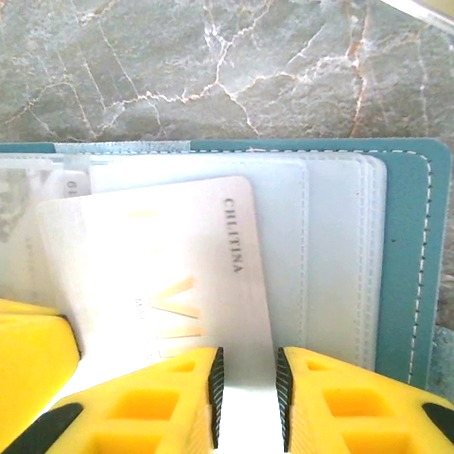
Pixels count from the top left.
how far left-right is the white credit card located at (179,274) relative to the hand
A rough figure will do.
17 mm to the left

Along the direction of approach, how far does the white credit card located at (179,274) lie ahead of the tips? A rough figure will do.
~6 mm

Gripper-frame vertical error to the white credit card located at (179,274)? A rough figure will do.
23 mm up

